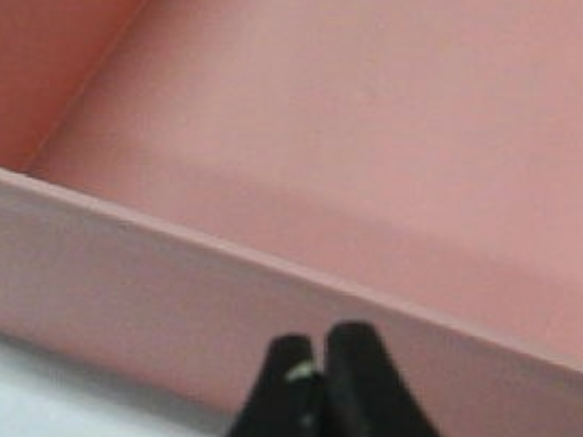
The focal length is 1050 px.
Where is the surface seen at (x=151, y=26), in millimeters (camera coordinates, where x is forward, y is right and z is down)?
(452, -61, -83)

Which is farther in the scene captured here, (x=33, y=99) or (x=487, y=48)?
(x=487, y=48)

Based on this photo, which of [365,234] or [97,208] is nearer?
[97,208]

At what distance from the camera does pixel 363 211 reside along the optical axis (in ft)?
1.32

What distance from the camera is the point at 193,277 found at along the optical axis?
282mm

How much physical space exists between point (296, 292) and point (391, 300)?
25 mm

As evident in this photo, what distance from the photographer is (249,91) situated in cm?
43.4

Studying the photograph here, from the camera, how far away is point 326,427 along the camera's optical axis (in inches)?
3.72

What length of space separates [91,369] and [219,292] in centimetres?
9.1

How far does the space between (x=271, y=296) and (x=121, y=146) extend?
15.6 centimetres

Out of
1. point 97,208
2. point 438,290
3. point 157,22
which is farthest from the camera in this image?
point 157,22

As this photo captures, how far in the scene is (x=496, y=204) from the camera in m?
0.41

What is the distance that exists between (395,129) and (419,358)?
170mm

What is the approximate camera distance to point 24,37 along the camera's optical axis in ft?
1.21

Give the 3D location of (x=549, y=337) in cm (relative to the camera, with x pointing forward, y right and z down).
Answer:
(37.4, 9.1, 4.1)

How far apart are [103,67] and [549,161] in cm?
18.6

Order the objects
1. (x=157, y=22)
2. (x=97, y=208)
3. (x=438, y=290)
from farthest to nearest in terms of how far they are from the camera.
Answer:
(x=157, y=22) > (x=438, y=290) > (x=97, y=208)

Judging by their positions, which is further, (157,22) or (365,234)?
(157,22)

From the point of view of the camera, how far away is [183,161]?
1.338 feet

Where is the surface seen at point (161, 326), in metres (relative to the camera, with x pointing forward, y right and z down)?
(0.312, -0.038, 0.031)

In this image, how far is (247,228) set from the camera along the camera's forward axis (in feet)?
1.29

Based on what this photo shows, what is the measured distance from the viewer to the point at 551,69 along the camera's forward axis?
457mm

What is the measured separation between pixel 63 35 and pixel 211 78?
0.220ft
